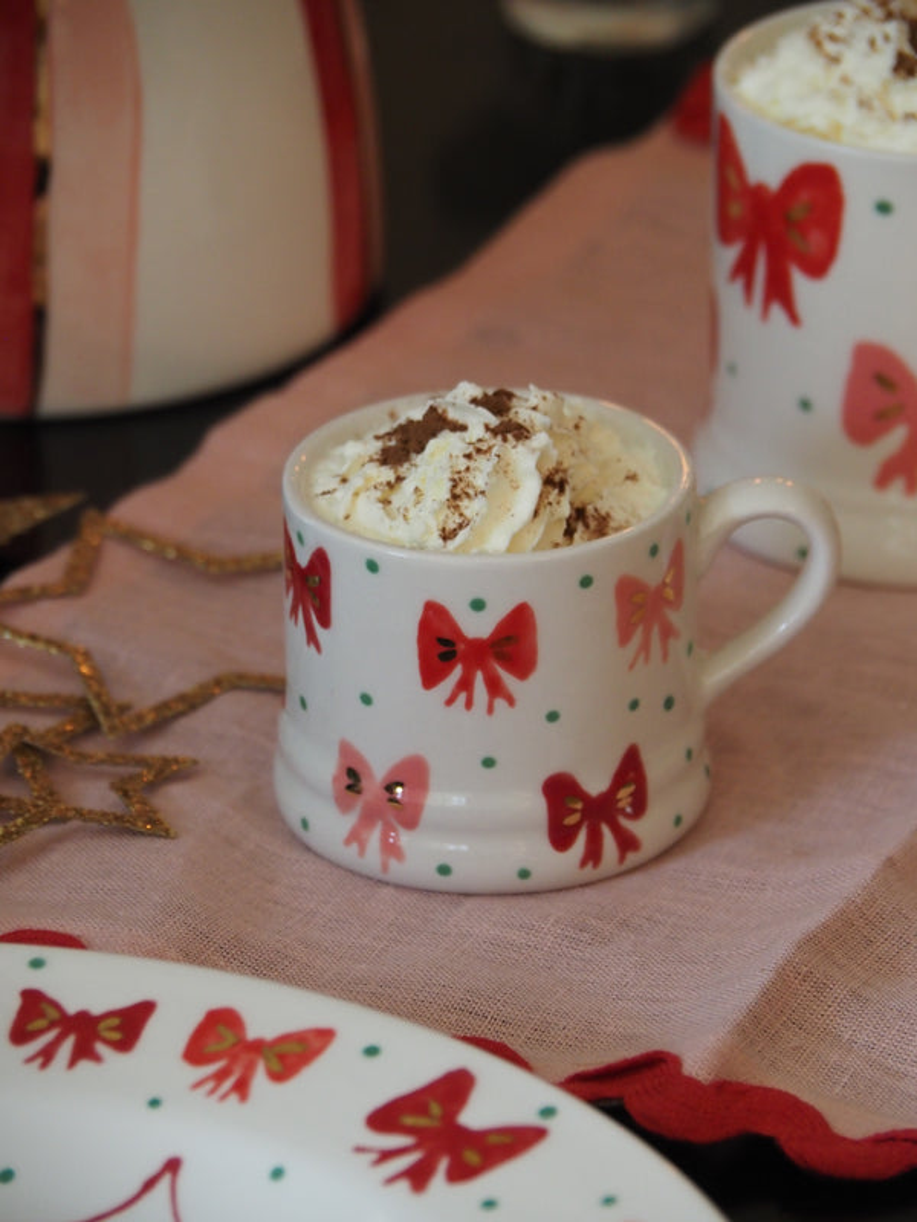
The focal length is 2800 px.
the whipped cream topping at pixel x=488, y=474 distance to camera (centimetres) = 53
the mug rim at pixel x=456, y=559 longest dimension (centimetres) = 8
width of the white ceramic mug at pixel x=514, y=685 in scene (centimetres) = 10
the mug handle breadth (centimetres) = 3
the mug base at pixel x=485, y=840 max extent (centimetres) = 8
